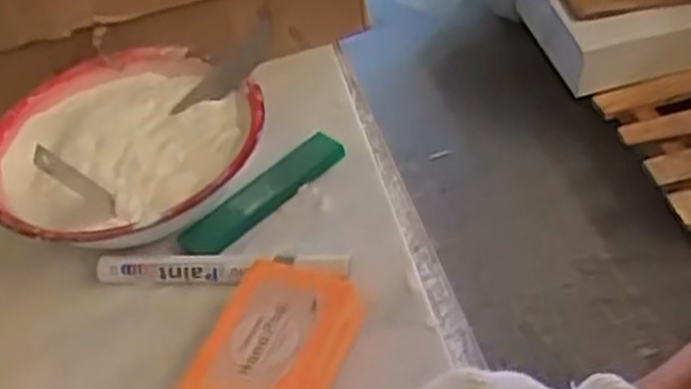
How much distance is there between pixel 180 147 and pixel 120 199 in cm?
4.8

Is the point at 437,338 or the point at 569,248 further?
the point at 569,248

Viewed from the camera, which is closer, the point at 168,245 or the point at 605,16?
the point at 168,245

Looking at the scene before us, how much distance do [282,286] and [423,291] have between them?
80mm

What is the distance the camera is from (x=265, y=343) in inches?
16.36

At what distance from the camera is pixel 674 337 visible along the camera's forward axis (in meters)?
1.314

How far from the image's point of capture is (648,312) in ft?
4.320

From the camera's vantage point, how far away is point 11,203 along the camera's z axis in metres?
0.506

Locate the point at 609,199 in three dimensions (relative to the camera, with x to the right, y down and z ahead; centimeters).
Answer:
(49.3, 1.0, 156.7)

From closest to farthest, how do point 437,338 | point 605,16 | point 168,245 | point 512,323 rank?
point 437,338 < point 168,245 < point 512,323 < point 605,16

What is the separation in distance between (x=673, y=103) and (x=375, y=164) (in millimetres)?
1095

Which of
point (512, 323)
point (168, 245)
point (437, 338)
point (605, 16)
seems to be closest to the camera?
point (437, 338)

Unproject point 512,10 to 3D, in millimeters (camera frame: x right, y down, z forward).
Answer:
(331, -364, 1666)

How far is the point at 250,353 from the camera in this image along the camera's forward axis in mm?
413

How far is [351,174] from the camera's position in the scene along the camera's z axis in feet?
1.755

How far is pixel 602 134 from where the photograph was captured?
1.445m

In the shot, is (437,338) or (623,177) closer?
(437,338)

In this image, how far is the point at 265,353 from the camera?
1.350 ft

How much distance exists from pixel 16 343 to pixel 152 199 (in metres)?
0.107

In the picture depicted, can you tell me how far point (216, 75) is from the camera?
56.0 cm

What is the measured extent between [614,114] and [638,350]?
0.415 m

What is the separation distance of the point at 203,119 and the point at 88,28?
0.106 m

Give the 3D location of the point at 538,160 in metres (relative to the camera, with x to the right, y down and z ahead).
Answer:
(0.368, -0.065, 1.607)
